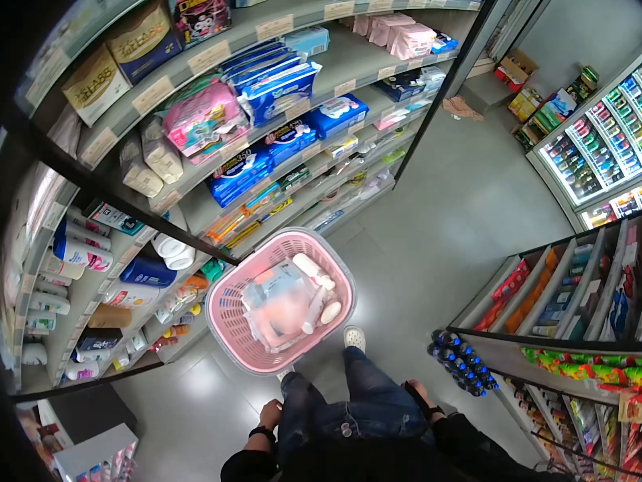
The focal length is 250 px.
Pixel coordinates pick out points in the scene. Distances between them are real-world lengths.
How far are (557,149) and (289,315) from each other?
7.515 ft

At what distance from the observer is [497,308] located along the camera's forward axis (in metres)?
1.093

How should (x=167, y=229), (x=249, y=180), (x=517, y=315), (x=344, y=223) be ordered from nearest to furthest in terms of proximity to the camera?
(x=167, y=229), (x=249, y=180), (x=517, y=315), (x=344, y=223)

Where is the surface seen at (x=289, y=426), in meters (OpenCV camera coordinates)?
(-0.084, 0.394, 0.420)

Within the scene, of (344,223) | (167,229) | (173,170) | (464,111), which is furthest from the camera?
(464,111)

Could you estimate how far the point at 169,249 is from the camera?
0.559 meters

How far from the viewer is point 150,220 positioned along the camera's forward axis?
373 mm

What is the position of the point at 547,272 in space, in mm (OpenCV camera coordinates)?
(1140, 151, 855)

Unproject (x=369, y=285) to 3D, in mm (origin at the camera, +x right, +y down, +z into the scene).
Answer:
(297, 277, 1499)

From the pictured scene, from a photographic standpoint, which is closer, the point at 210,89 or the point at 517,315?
the point at 210,89

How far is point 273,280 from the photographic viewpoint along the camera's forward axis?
0.768m

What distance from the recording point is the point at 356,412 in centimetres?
38.6

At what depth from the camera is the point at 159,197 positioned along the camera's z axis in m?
0.391

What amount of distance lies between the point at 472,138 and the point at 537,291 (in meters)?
1.315

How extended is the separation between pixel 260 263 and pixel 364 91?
1.984 feet

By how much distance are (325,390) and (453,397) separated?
921 mm

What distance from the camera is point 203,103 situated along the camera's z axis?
0.323 m

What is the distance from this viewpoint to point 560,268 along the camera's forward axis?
70.7cm

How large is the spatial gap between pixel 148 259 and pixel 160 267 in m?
0.073

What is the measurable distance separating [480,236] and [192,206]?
5.347 ft

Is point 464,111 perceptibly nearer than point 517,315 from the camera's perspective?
No

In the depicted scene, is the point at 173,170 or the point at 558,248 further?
the point at 558,248

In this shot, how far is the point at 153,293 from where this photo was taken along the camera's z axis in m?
0.615
